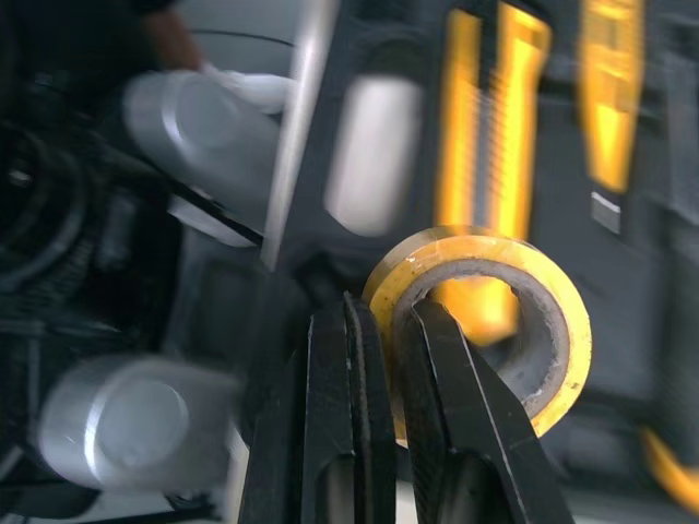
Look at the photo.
Judging from the image, how far is pixel (143, 153) from pixel (146, 455) (inches)? Round it. Use a full sentence. -> The straight-line distance between pixel (143, 153) and pixel (146, 455) is 9 in.
Judging from the image, how far is pixel (478, 48) from pixel (317, 251) (inches)? Round it. Use a full sentence. -> The straight-line distance between pixel (478, 48) and pixel (317, 251) is 4 in.
Judging from the image, how far is pixel (358, 26) from pixel (397, 217) (inches)? Round it. Use a full sentence. -> The straight-line distance between pixel (358, 26) and pixel (397, 217) is 3 in.
Which is farther away in this picture, pixel (317, 251) or pixel (143, 153)? Use a full sentence. -> Between pixel (317, 251) and pixel (143, 153), the one lying at greater depth is pixel (143, 153).
Who's closer to the camera, pixel (478, 48) or pixel (146, 455)? Use a full sentence. -> Comparing pixel (478, 48) and pixel (146, 455), the smaller distance from the camera belongs to pixel (478, 48).
Need depth of pixel (358, 26) from the camera. (Unit: inches) Round it. Use a full sentence. -> From where the picture was taken, pixel (358, 26) is about 7 in away.
Tell me the distance from the viewpoint to pixel (397, 217). (Unit: inches) Round it. Use a full sentence. -> From the lens, pixel (397, 217) is about 6 in away.
